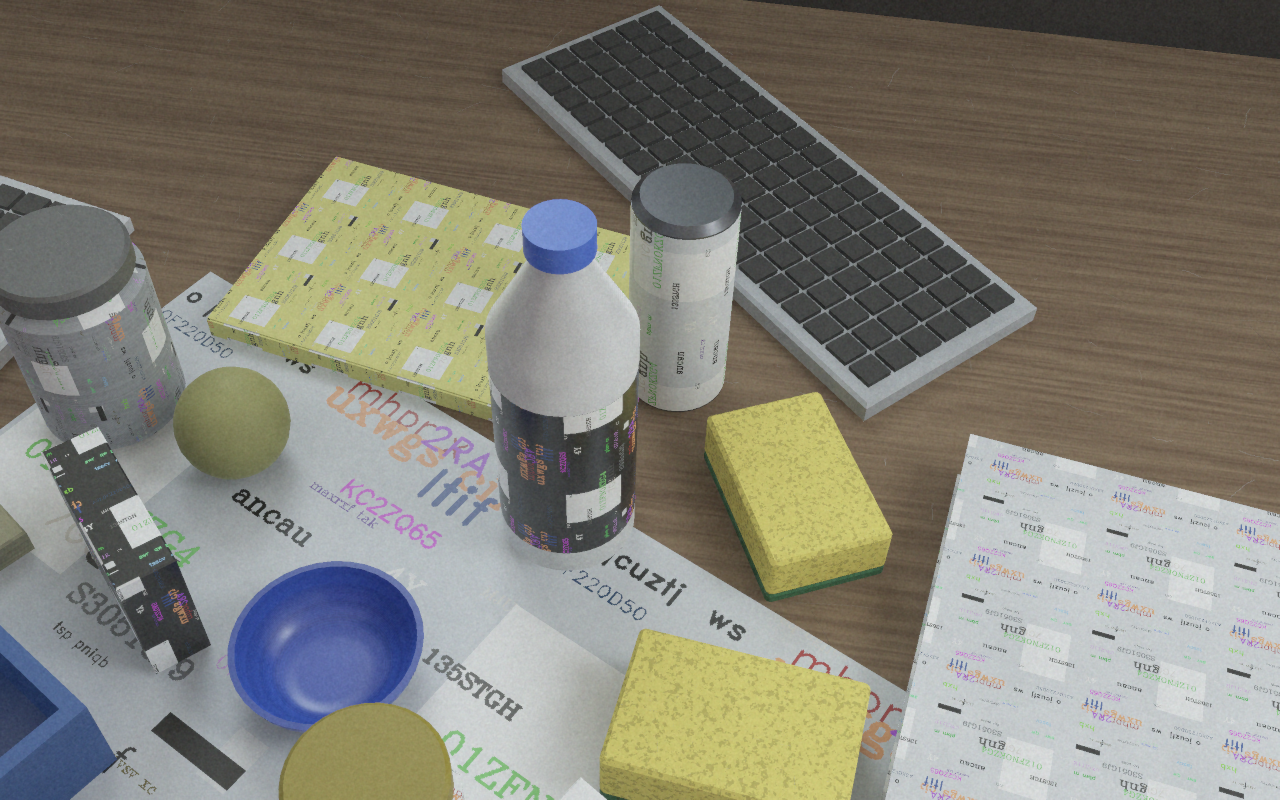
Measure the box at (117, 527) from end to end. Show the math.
Physical span: about 11.3 cm
Opposite edges: (70, 440), (187, 657)
Span in pixels = sqrt((187 - 70)^2 + (657 - 440)^2) = 247 px
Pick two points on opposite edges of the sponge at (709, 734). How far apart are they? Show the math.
Physical span: about 10.3 cm
Opposite edges: (614, 710), (855, 771)
Span in pixels = sqrt((855 - 614)^2 + (771 - 710)^2) = 249 px
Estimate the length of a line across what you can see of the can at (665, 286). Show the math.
Physical span: about 5.1 cm
Opposite edges: (629, 285), (732, 289)
Span in pixels = sqrt((732 - 629)^2 + (289 - 285)^2) = 103 px
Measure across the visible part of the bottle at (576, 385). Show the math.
Physical span: about 6.4 cm
Opposite edges: (489, 385), (638, 385)
Span in pixels = 638 - 489 = 149 px
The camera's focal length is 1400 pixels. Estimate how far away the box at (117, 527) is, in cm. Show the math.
Depth = focal length * physical span / span in pixels = 1400 * 11.3 / 247 = 64.0 cm
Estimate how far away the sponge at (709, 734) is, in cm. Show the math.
Depth = focal length * physical span / span in pixels = 1400 * 10.3 / 249 = 57.9 cm
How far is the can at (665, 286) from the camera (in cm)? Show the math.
Depth = focal length * physical span / span in pixels = 1400 * 5.1 / 103 = 69.3 cm
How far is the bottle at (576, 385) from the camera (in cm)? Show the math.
Depth = focal length * physical span / span in pixels = 1400 * 6.4 / 149 = 60.1 cm
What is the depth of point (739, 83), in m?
0.914
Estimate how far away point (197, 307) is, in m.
0.795
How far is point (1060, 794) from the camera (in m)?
0.579
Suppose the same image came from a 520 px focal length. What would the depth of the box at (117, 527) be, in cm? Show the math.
Depth = focal length * physical span / span in pixels = 520 * 11.3 / 247 = 23.8 cm
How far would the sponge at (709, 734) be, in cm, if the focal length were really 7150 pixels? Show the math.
Depth = focal length * physical span / span in pixels = 7150 * 10.3 / 249 = 295.8 cm
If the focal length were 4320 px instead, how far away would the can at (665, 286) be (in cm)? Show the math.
Depth = focal length * physical span / span in pixels = 4320 * 5.1 / 103 = 213.9 cm
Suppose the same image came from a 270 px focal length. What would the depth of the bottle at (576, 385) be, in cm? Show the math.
Depth = focal length * physical span / span in pixels = 270 * 6.4 / 149 = 11.6 cm
